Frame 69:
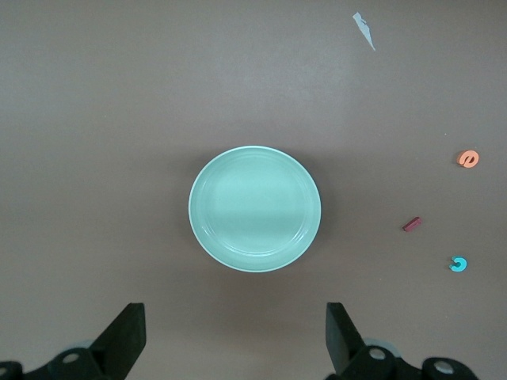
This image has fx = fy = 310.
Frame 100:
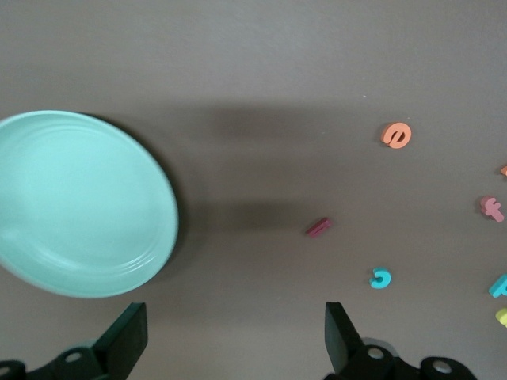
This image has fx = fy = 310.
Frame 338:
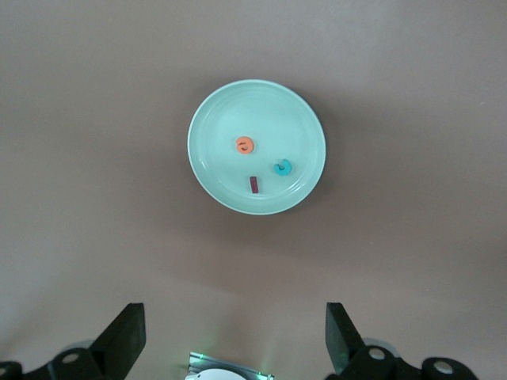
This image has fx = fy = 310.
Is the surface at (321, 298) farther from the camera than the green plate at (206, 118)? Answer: yes
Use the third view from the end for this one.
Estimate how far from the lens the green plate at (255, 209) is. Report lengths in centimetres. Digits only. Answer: 48
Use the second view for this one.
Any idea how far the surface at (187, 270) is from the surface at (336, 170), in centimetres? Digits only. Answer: 20
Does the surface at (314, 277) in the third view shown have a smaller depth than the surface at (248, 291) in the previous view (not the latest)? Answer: no
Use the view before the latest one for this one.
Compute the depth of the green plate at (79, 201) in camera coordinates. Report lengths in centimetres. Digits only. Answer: 31
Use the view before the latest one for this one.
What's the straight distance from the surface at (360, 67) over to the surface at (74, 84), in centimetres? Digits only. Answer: 26
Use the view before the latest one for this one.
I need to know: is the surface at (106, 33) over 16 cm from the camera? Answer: yes
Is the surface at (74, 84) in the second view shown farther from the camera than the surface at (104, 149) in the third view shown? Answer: no
